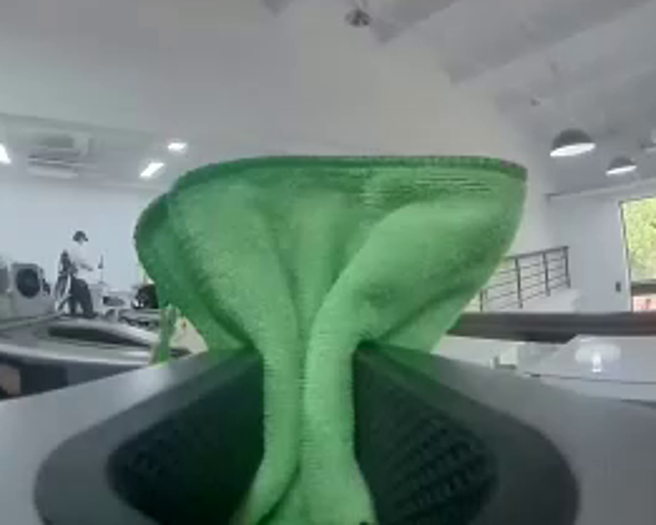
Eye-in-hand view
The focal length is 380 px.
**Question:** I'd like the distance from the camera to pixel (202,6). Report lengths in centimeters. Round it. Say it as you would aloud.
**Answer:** Two hundred fifty-seven centimetres.

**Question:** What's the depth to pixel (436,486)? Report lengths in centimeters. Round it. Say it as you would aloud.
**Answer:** Eight centimetres.

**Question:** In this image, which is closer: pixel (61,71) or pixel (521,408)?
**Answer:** Pixel (521,408).

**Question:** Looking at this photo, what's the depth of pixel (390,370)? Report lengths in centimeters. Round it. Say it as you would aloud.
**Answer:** Ten centimetres.

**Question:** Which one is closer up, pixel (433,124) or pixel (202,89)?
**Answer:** Pixel (202,89).

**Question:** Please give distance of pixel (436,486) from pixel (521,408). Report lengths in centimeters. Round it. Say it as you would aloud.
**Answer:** Three centimetres.

